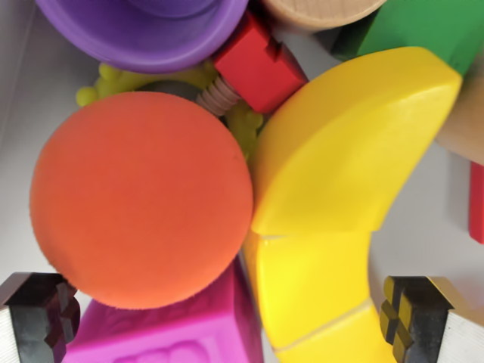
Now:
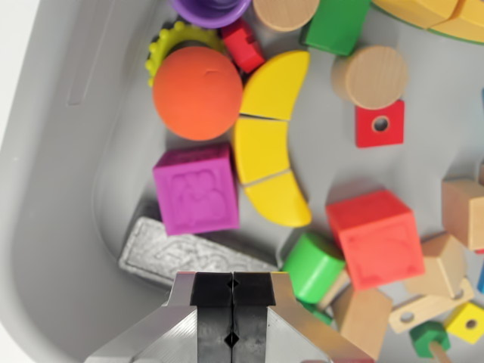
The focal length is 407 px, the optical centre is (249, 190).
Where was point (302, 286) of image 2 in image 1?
out of view
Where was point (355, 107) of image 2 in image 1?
[472, 166]
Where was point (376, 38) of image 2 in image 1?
out of view
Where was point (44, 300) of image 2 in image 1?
out of view
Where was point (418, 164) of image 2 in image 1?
out of view
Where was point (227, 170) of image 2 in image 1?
[233, 339]
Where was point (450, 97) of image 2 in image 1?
out of view
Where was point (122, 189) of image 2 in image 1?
hidden
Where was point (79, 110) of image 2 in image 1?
out of view
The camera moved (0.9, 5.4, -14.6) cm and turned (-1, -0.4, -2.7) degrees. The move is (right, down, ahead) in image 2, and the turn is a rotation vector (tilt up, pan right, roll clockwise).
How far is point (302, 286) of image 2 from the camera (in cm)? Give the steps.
Same point in image 1: out of view, so can't triangulate
Estimated depth ≈ 31.9 cm
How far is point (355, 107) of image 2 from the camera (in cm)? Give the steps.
Same point in image 1: (472, 166)
Lens distortion: too large to triangulate
Estimated depth ≈ 30.4 cm
